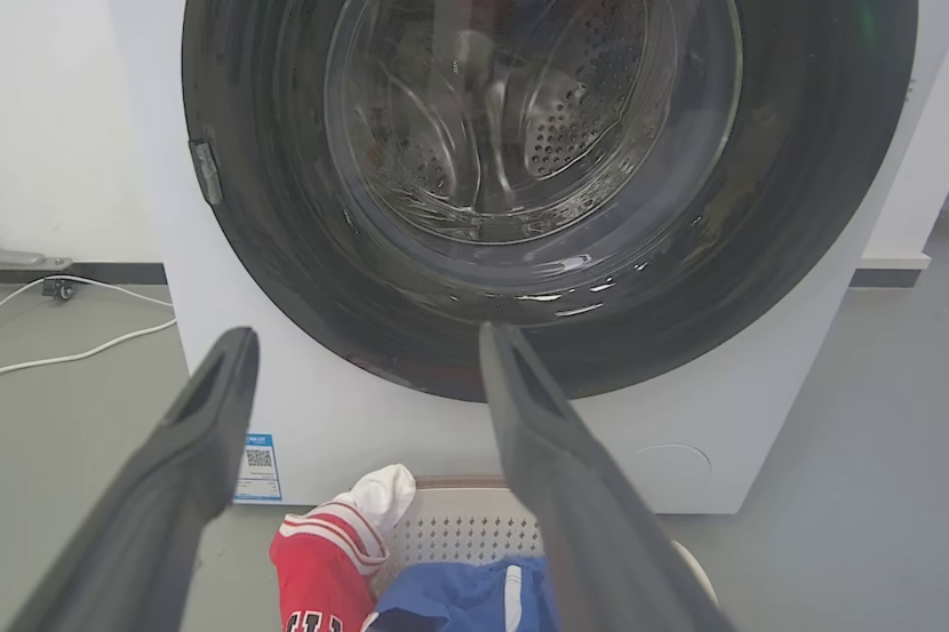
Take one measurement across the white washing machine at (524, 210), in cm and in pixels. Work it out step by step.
True span ≈ 59.8 cm
Edges: (156, 210), (878, 210)
Span in the image = 878 - 156 = 722 px
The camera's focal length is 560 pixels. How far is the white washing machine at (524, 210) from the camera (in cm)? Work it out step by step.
Depth = focal length · true span / span in the image = 560 · 59.8 / 722 = 46.4 cm
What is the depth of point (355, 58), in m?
0.425
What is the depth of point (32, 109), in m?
1.019
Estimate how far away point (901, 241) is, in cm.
107.6
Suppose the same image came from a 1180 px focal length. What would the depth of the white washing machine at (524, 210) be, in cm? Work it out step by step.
Depth = focal length · true span / span in the image = 1180 · 59.8 / 722 = 97.7 cm
